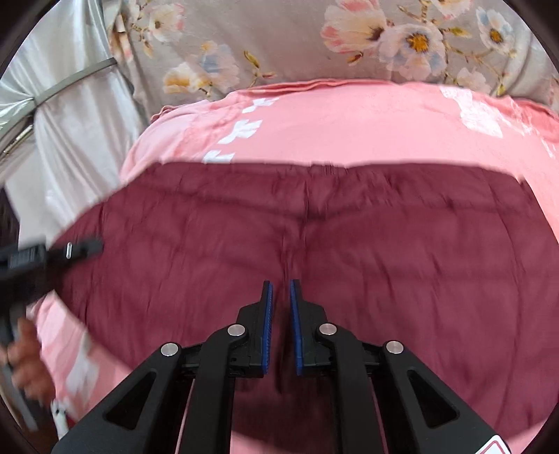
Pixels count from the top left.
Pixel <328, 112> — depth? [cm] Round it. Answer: Approximately 42 centimeters.
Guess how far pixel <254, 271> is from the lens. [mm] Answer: Approximately 160 millimeters.
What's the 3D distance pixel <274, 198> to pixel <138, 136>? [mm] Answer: Approximately 712 millimeters.
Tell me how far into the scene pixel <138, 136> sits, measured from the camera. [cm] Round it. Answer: Approximately 59 centimeters.
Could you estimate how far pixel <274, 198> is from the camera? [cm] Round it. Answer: Approximately 20 centimeters.
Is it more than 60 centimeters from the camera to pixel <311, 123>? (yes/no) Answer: No.
